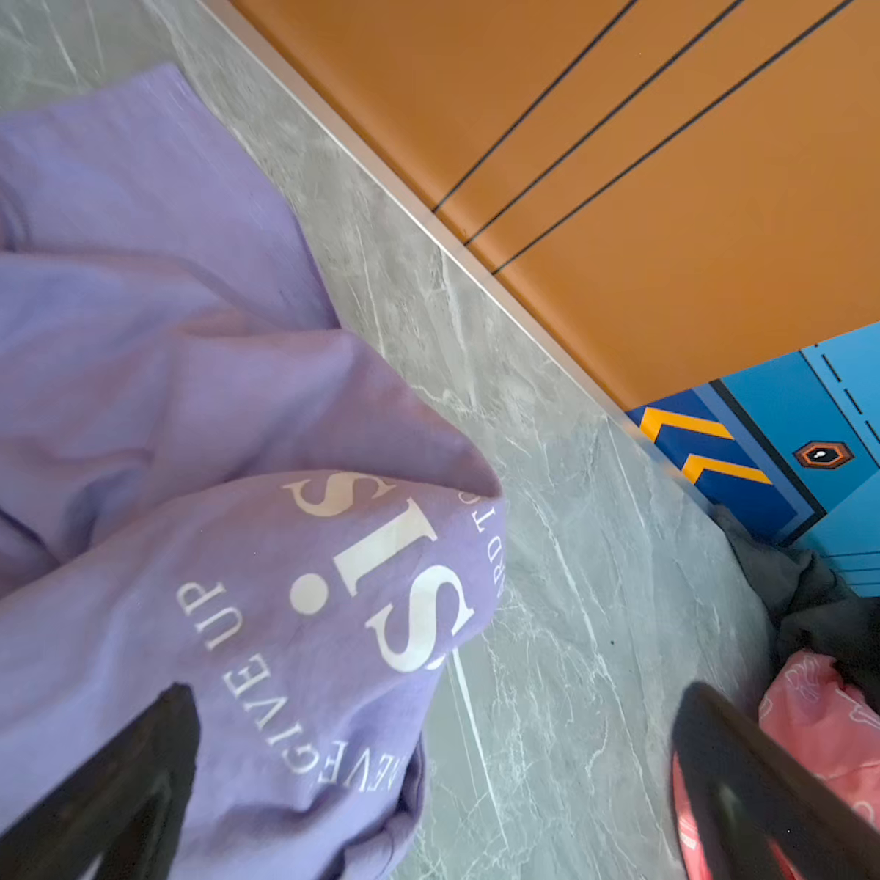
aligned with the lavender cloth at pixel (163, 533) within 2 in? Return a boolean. false
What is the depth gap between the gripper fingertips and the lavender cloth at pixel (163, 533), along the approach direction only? 0.056 m
